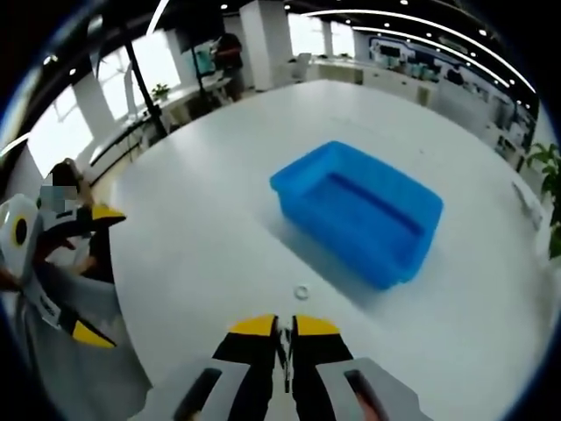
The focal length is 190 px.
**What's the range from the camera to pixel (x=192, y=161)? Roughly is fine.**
roughly 0.35 m

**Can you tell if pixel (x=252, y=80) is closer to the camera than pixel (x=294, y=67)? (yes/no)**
no

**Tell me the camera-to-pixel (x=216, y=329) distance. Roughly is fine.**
roughly 0.15 m

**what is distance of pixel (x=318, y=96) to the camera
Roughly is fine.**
roughly 0.56 m

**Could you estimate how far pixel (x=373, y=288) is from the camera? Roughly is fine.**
roughly 0.16 m

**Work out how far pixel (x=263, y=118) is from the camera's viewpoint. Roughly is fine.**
roughly 0.44 m

